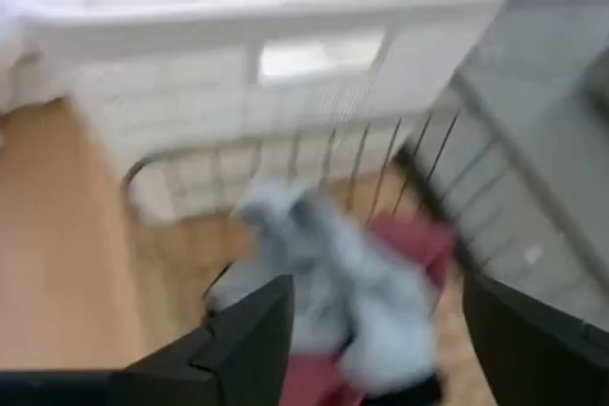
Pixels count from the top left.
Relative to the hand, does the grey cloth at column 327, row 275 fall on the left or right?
I'd say left.
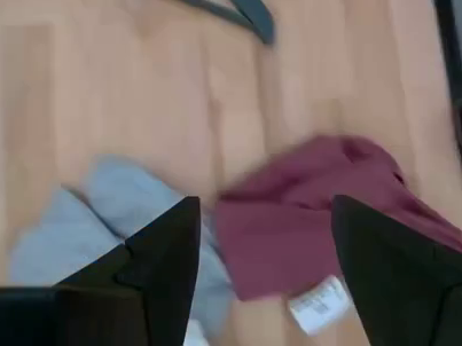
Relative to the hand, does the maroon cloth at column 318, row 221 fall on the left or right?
I'd say right.
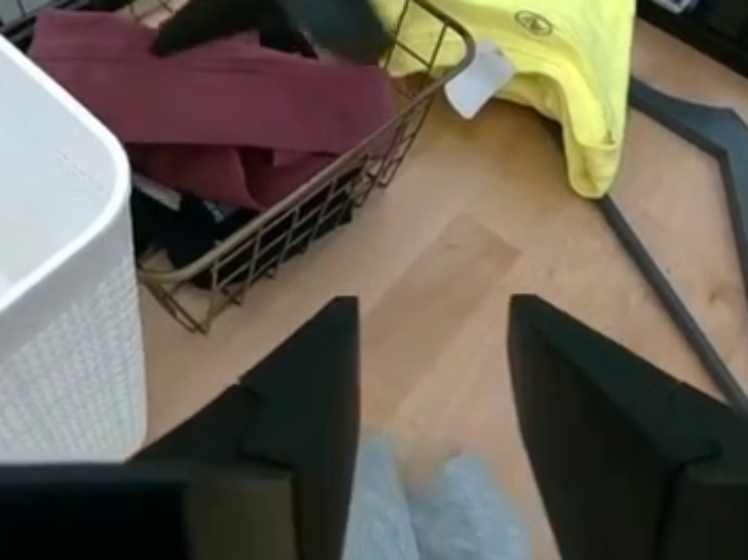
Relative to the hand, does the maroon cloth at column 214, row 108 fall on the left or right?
I'd say left.
